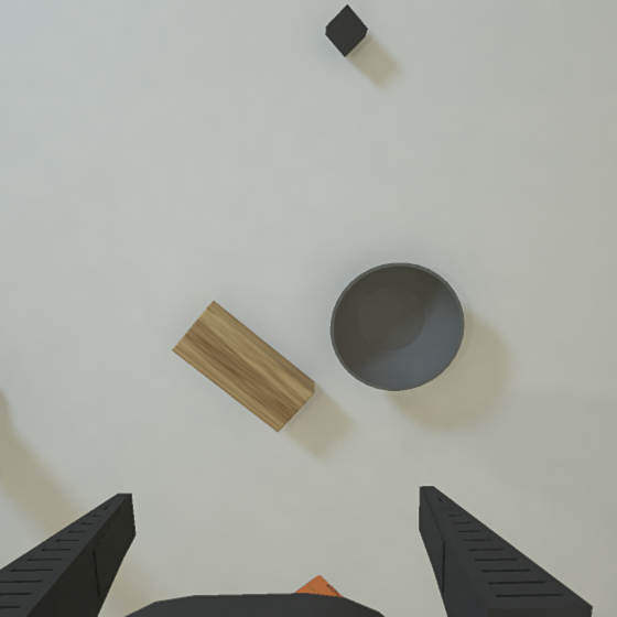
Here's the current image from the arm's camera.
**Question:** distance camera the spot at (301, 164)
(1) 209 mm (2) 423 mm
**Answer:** (2)

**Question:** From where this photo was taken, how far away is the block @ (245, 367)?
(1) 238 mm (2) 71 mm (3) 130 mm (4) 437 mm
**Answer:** (4)

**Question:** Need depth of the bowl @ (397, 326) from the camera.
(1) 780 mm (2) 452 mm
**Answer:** (2)

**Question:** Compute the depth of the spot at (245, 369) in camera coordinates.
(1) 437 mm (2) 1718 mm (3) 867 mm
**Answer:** (1)

